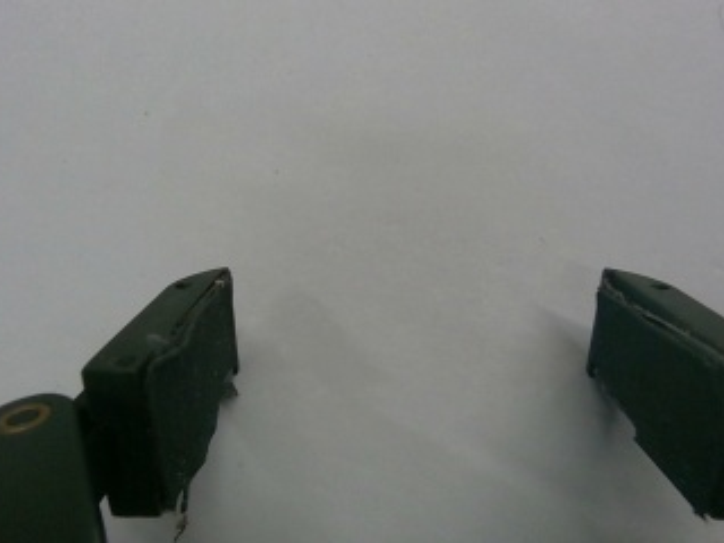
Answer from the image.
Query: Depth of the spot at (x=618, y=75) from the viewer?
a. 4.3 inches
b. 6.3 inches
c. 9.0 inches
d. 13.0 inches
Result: b. 6.3 inches
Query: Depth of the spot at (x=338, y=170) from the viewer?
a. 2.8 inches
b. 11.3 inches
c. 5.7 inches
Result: c. 5.7 inches
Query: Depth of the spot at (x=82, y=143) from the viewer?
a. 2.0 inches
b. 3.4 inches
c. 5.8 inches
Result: c. 5.8 inches
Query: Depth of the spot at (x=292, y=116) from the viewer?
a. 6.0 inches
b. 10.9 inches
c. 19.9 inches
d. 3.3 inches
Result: a. 6.0 inches
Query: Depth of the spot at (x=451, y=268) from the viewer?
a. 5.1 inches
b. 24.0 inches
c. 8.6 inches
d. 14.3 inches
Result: a. 5.1 inches
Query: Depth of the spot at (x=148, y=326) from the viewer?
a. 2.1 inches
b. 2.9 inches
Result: b. 2.9 inches
